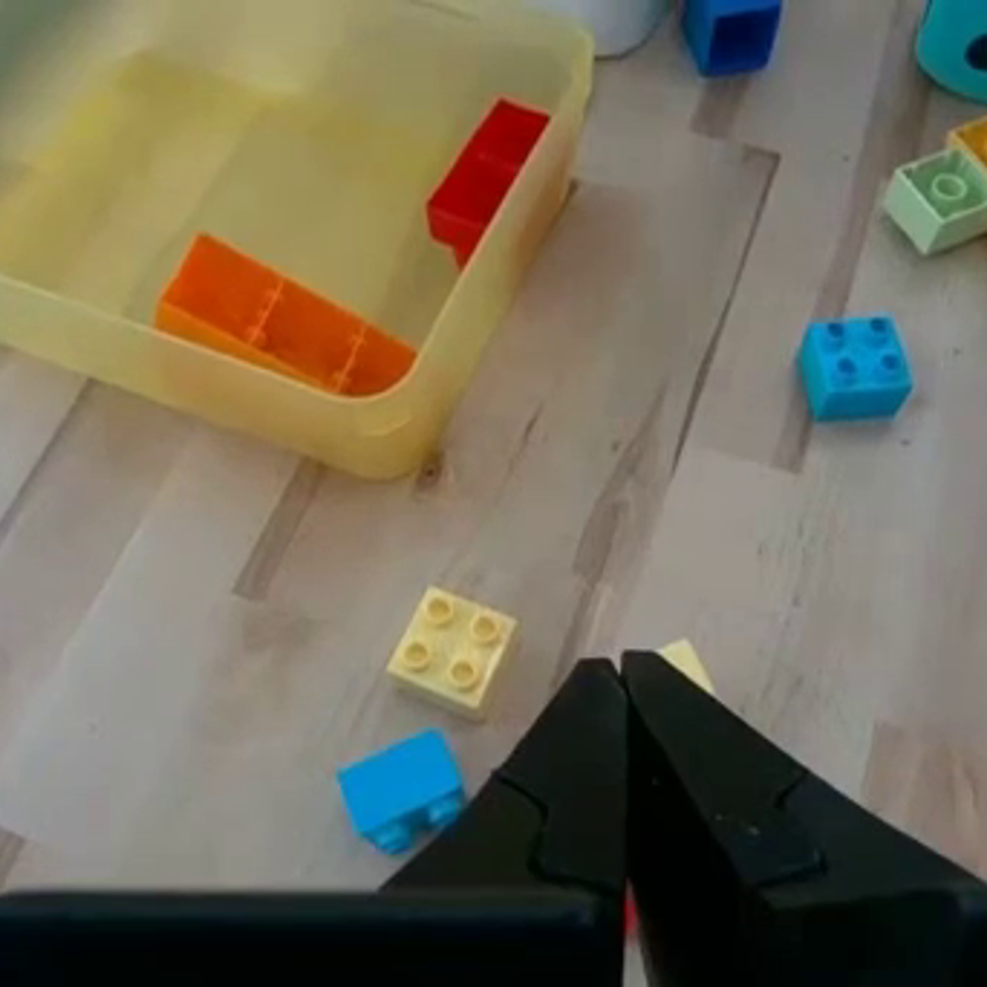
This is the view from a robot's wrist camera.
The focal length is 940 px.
[request] Quick one: the yellow block at (451, 647) wider than 10 mm?
[reply] yes
[request] Measured from the camera's view, what's the offset of the yellow block at (451, 647) from the small blue plastic block at (399, 789) in left/right, up/down and forward/back? Use millimetres.
[reply] right: 12, up: 36, forward: 31
